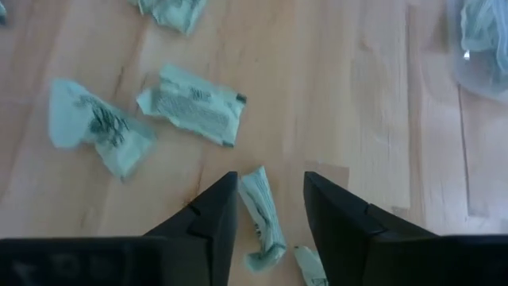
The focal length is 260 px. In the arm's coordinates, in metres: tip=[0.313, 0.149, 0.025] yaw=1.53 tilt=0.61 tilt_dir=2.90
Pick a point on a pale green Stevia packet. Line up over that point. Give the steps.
Pale green Stevia packet: pixel (255, 191)
Spot straight below the gripper: (264, 189)
Gap right in the image ≈ -0.005 m
Gap up in the image ≈ -0.001 m
Image right, in the arm's axes = (cos(yaw), sin(yaw)) = (cos(1.53), sin(1.53)) = (0.041, 0.999)
Image up, in the arm's axes = (-sin(yaw), cos(yaw)) = (-0.999, 0.041)
Move = gap right · image right + gap up · image up = -0.005 · (0.041, 0.999) + (-0.001) · (-0.999, 0.041) = (0.001, -0.005) m
Target = tip + move = (0.313, 0.149) + (0.001, -0.005) = (0.314, 0.144) m
Length of the move = √(0.001² + (-0.005)²) = 0.005 m
Lined up before the move (within 0.02 m)? 0.005 < 0.02, so yes
